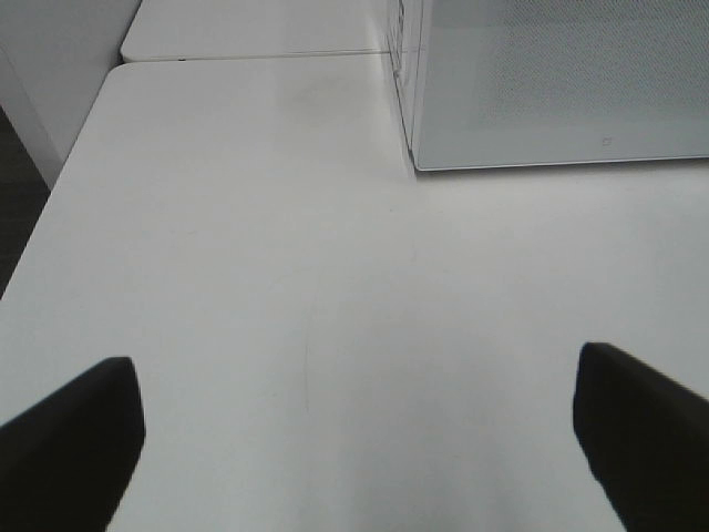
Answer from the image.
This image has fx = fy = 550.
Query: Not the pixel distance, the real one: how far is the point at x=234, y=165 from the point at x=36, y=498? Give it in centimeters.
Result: That's roughly 49.1 cm.
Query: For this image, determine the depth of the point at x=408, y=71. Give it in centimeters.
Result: The point at x=408, y=71 sits about 50.6 cm away.
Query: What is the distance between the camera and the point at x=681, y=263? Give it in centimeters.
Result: I'd estimate 45.8 cm.
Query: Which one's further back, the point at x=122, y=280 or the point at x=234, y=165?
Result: The point at x=234, y=165, by depth.
